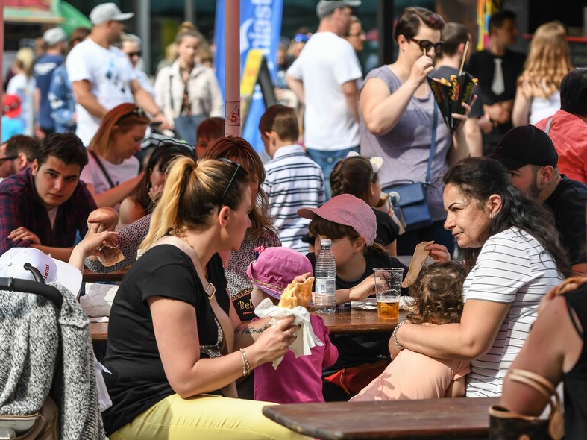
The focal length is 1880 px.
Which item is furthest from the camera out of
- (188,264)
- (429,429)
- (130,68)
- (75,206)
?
(130,68)

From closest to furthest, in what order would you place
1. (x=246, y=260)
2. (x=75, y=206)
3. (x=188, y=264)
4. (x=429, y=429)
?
(x=429, y=429) → (x=188, y=264) → (x=246, y=260) → (x=75, y=206)

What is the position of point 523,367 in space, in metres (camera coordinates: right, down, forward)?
(0.56, 0.36, 4.61)

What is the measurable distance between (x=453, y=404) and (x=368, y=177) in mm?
5104

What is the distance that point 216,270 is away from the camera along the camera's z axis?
7.20m

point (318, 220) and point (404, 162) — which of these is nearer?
point (318, 220)

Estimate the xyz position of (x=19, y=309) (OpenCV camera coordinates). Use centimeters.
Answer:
(-81, 27, 558)

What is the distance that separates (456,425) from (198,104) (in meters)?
15.8

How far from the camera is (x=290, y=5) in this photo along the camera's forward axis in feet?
144

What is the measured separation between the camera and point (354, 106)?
15.1m

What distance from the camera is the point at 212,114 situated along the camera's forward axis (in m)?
20.7

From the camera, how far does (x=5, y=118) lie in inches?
964

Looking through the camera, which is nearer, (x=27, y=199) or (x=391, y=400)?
(x=391, y=400)

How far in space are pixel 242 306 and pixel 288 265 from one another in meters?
0.60

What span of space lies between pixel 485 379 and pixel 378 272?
128 cm

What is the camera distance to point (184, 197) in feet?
20.8

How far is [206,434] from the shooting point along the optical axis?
238 inches

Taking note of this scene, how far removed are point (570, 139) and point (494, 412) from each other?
18.3ft

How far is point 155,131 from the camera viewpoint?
17347mm

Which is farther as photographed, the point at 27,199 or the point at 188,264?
the point at 27,199

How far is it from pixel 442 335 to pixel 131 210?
4234 mm

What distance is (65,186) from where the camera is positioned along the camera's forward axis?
33.2ft

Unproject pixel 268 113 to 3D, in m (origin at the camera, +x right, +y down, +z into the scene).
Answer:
(-0.17, -0.72, 12.81)
